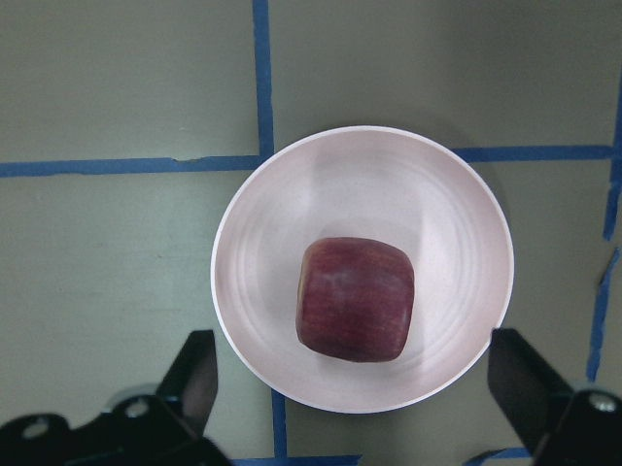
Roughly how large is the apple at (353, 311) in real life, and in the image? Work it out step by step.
Real size ≈ 7.0 cm
Opposite edges: (349, 360), (361, 238)
Apparent size = √((361 - 349)² + (360 - 238)²) = 123 px
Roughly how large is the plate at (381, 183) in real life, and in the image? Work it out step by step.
Real size ≈ 19.3 cm
Opposite edges: (211, 269), (512, 269)
Apparent size = 512 - 211 = 301 px
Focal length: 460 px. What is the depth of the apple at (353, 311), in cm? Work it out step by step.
Depth = focal length · real size / apparent size = 460 · 7.0 / 123 = 26.2 cm
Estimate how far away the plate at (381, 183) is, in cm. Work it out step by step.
Depth = focal length · real size / apparent size = 460 · 19.3 / 301 = 29.5 cm
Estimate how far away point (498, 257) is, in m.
0.30
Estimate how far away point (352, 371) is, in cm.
32.8
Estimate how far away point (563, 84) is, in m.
0.29
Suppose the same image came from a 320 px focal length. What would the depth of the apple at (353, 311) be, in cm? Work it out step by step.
Depth = focal length · real size / apparent size = 320 · 7.0 / 123 = 18.2 cm
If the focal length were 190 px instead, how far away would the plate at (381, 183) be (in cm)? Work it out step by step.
Depth = focal length · real size / apparent size = 190 · 19.3 / 301 = 12.2 cm
